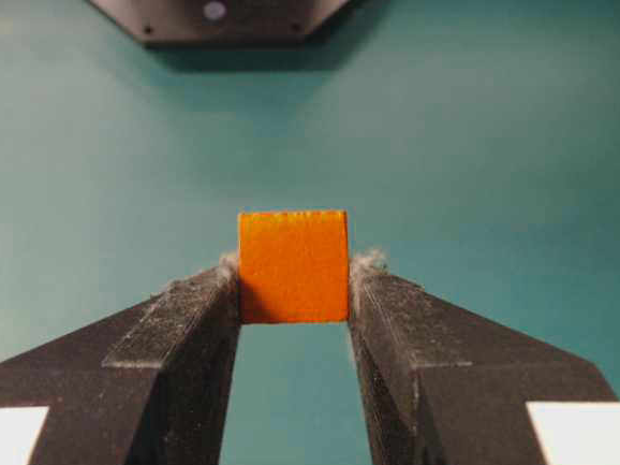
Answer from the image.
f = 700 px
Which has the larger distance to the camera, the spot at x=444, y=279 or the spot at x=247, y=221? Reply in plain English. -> The spot at x=444, y=279 is more distant.
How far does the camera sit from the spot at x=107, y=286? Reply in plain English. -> Depth: 0.324 m.
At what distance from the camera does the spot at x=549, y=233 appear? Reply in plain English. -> It's roughly 0.345 m from the lens.
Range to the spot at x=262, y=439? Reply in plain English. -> Close to 0.298 m.
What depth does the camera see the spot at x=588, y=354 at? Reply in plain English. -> It's 0.320 m away.
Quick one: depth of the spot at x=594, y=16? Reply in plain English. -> Roughly 0.404 m.
